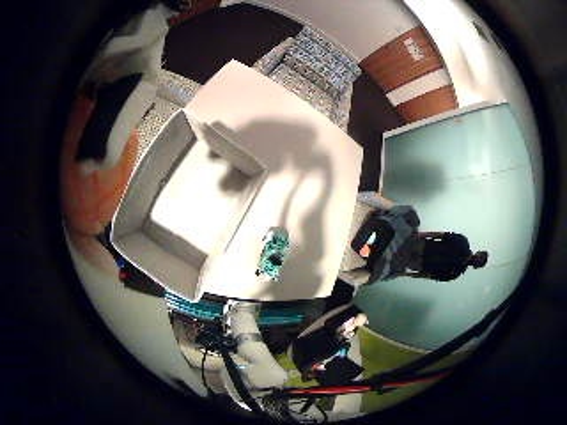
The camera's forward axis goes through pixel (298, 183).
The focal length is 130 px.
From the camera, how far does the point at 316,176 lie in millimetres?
535

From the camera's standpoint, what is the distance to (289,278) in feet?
1.39

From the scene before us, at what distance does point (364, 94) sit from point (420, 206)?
268.8cm

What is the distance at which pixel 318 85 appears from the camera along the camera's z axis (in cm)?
111.8

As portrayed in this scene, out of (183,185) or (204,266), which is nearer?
(204,266)

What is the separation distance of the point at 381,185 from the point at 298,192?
236.6 cm

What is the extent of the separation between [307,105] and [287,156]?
28.1cm

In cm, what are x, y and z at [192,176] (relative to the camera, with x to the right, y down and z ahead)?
(-30.4, -1.4, 30.6)

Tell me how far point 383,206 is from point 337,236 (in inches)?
36.92

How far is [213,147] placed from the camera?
1.034 feet

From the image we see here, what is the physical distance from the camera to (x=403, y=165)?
6.595ft

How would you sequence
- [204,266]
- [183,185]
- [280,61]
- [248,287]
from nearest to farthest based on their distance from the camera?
1. [204,266]
2. [183,185]
3. [248,287]
4. [280,61]

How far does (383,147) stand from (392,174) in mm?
683

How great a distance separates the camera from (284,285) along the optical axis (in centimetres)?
41.0

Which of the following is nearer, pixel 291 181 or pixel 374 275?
pixel 291 181

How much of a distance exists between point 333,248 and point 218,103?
731mm

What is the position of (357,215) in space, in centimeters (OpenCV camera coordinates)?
(50.5, 30.6, 111.4)

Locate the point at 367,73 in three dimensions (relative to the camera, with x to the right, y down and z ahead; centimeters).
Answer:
(208.3, -334.5, 309.4)

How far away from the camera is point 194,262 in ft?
0.90

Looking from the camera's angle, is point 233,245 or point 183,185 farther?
point 233,245

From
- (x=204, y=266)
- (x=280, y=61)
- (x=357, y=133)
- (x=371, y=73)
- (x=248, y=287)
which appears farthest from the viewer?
(x=371, y=73)

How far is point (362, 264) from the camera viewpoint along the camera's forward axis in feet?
3.63

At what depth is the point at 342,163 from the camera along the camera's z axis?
629 mm
